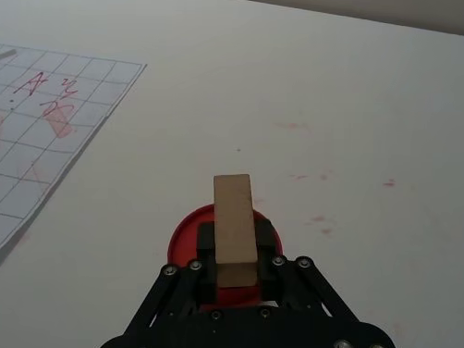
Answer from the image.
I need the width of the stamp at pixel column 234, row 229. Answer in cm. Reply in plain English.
Maybe 1.8cm.
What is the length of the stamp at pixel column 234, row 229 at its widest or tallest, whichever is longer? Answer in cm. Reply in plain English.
5.0cm, roughly.
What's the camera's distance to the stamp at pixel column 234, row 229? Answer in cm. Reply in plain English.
Depth: 16.1cm.
